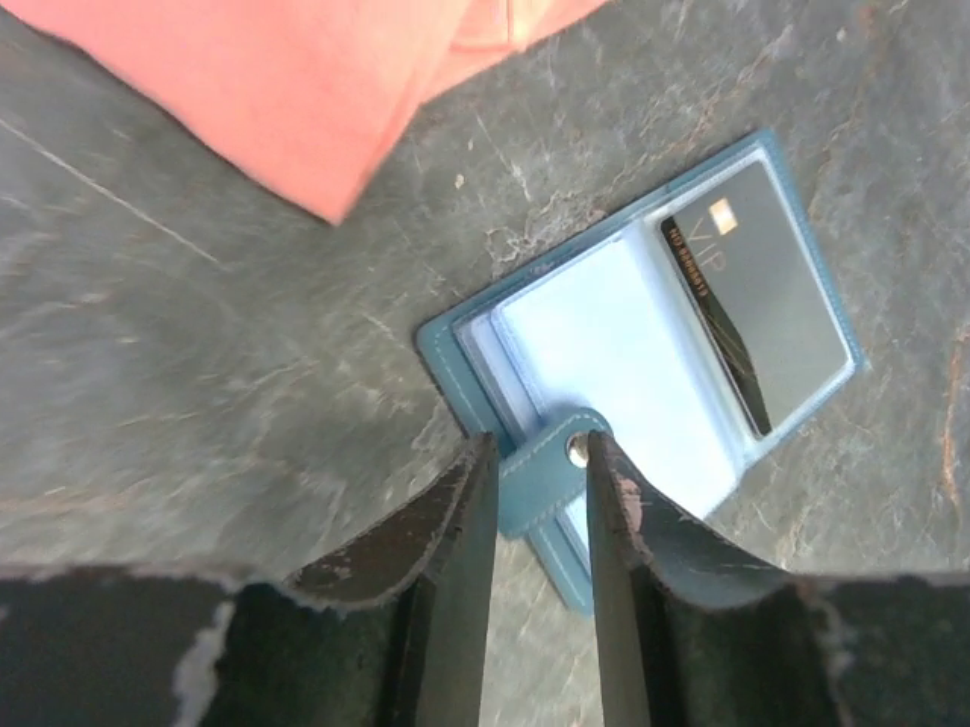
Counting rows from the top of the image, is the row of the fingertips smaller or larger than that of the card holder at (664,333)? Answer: larger
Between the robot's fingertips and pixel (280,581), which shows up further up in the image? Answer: the robot's fingertips
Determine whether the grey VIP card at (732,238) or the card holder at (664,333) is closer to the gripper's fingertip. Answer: the card holder
